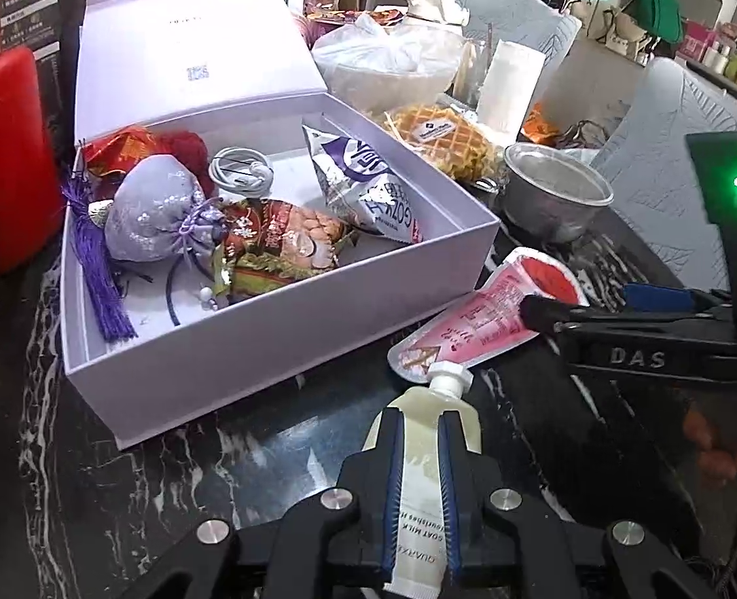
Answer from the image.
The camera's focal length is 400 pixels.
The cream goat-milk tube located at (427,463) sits 13.3 cm from the camera.
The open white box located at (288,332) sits 17.2 cm from the camera.
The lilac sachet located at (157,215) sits 19.0 cm from the camera.
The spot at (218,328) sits 14.7 cm from the camera.
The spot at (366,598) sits 12.5 cm from the camera.
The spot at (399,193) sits 23.9 cm from the camera.
